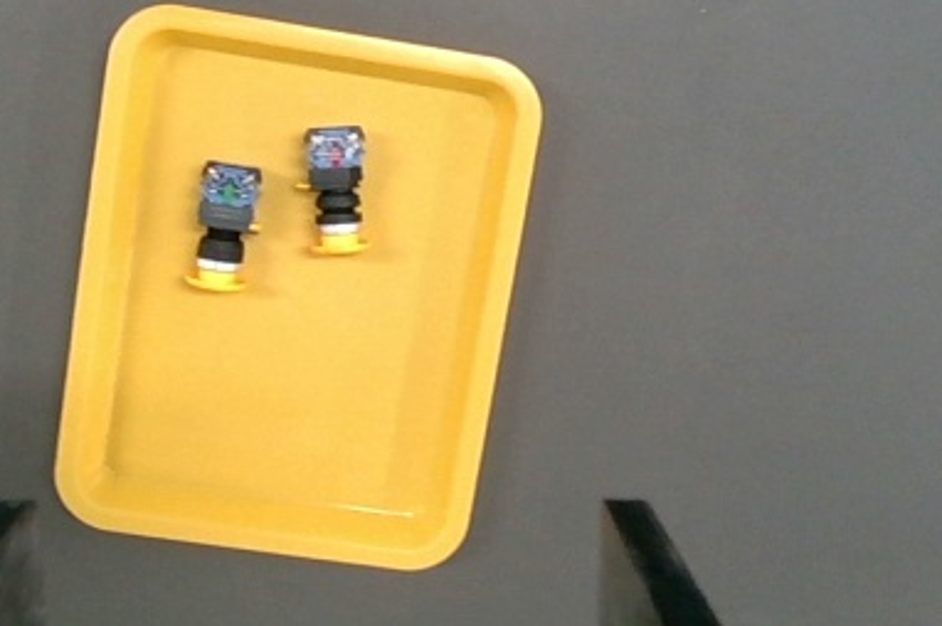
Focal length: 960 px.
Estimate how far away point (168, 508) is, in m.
0.623
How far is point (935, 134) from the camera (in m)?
0.630
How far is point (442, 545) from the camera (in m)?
0.620
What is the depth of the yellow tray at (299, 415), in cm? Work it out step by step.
True size ~ 33.6 cm
Edges: (253, 549), (333, 32)
Size in the image = sqrt((333 - 253)**2 + (549 - 32)**2) = 523 px
Depth = focal length * true size / size in the image = 960 * 33.6 / 523 = 61.7 cm
